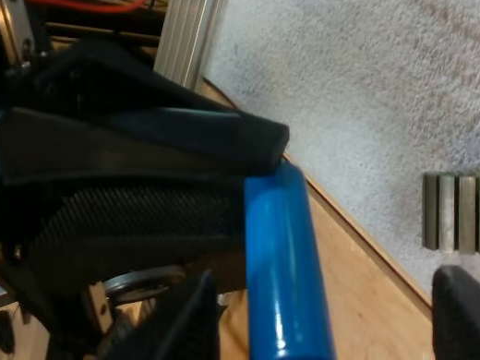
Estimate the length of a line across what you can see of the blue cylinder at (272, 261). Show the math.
Real size ~ 1.8 cm
Opposite edges: (245, 263), (318, 260)
Apparent size = sqrt((318 - 245)**2 + (263 - 260)**2) = 73 px
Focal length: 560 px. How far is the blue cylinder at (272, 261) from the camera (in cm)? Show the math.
Distance = focal length * real size / apparent size = 560 * 1.8 / 73 = 13.8 cm
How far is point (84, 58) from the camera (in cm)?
17.2
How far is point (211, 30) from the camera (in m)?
0.555
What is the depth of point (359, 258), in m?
0.397
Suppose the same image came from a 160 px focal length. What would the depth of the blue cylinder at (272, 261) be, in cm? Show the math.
Distance = focal length * real size / apparent size = 160 * 1.8 / 73 = 3.9 cm
